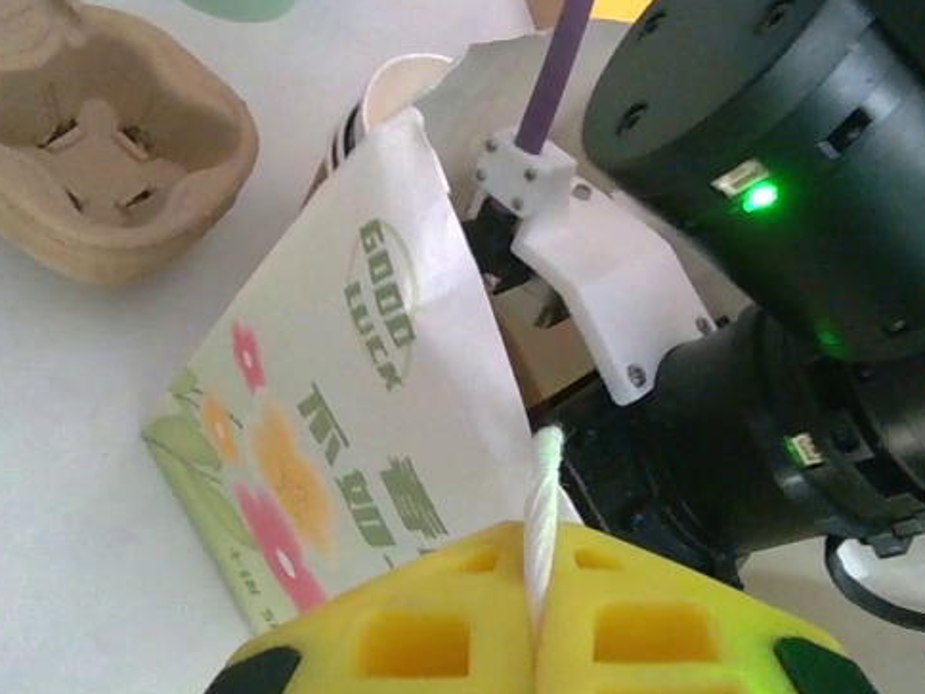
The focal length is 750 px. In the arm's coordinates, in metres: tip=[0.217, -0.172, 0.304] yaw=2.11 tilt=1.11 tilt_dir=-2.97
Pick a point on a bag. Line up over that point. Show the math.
Bag: pixel (323, 440)
Spot straight below the gripper: (122, 683)
Offset right in the image ≈ 0.007 m
Offset up in the image ≈ 0.049 m
Image right, in the arm's axes = (cos(yaw), sin(yaw)) = (cos(2.11), sin(2.11)) = (-0.513, 0.858)
Image up, in the arm's axes = (-sin(yaw), cos(yaw)) = (-0.858, -0.513)
Move = offset right · image right + offset up · image up = 0.007 · (-0.513, 0.858) + 0.049 · (-0.858, -0.513) = (-0.046, -0.019) m
Goal = tip + move = (0.217, -0.172) + (-0.046, -0.019) = (0.171, -0.191) m
Distance to move = √((-0.046)² + (-0.019)²) = 0.050 m
Lined up to begin with (within 0.02 m)? 0.050 ≥ 0.02, so no
